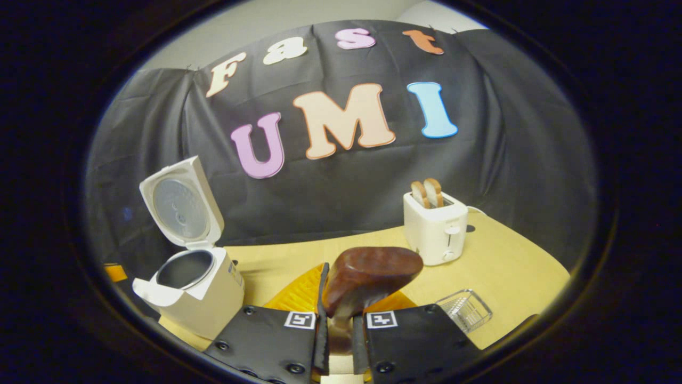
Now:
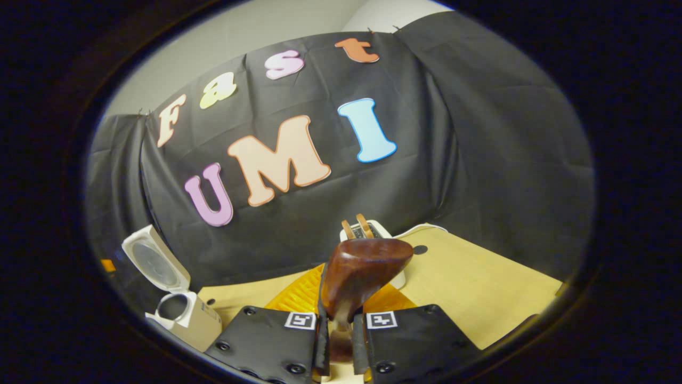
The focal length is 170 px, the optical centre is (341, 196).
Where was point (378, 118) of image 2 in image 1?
[444, 101]
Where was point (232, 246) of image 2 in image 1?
[272, 201]
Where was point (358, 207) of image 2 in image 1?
[416, 177]
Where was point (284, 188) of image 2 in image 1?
[347, 145]
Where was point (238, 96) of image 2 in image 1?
[308, 57]
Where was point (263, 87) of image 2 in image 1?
[335, 54]
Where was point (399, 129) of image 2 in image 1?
[461, 116]
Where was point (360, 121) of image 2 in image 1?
[427, 100]
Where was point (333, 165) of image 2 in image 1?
[398, 133]
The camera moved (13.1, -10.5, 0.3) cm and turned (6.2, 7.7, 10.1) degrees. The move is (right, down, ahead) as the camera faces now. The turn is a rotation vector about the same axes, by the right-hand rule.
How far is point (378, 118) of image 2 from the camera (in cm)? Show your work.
In image 1: (444, 101)
Lens distortion: too large to triangulate
Estimated depth ≈ 65.0 cm
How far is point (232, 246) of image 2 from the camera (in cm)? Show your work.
In image 1: (272, 201)
Lens distortion: too large to triangulate
Estimated depth ≈ 64.9 cm
